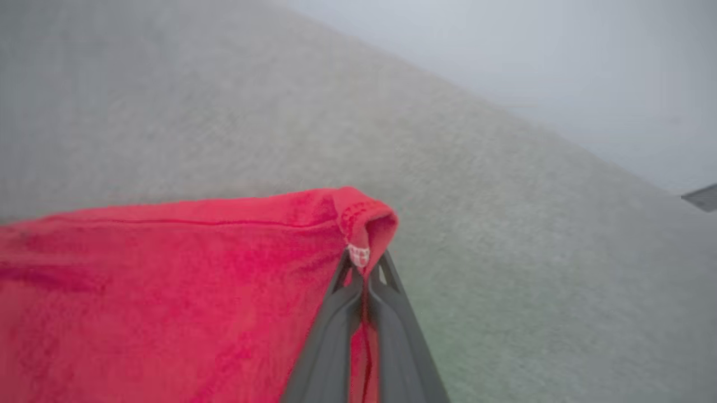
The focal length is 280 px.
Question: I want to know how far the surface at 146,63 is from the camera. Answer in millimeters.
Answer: 212 mm

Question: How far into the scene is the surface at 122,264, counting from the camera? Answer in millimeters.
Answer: 148 mm

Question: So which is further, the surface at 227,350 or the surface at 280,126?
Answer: The surface at 280,126

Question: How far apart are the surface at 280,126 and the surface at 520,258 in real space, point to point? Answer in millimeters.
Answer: 184 mm

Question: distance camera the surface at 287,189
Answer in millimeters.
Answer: 179 mm

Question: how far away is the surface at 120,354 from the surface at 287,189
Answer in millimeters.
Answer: 120 mm

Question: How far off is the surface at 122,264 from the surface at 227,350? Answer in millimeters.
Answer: 77 mm

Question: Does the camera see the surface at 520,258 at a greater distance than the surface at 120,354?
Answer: Yep

